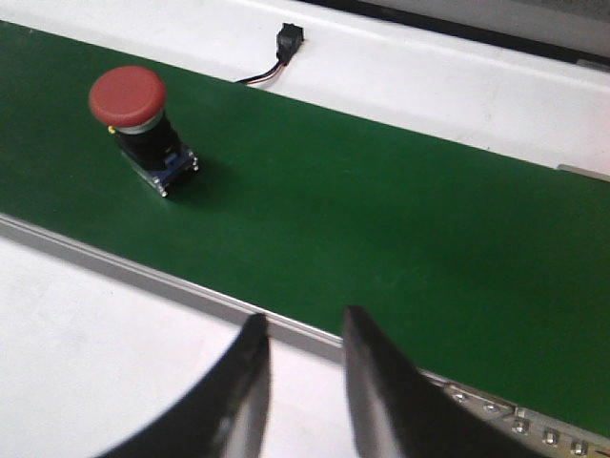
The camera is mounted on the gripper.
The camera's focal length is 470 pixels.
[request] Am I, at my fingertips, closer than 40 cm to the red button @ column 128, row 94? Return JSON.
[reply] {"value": true}
